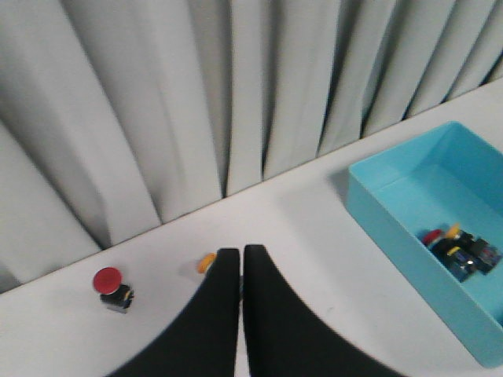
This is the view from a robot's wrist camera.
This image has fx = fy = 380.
For this image, determine the depth of the red button at (107, 279). The scene depth at the red button at (107, 279) is 0.524 meters.
will need to grip the red button at (107, 279), how wide is it The true width of the red button at (107, 279) is 0.037 meters.
distance from camera to the box at (438, 180)? The box at (438, 180) sits 0.715 meters from the camera.
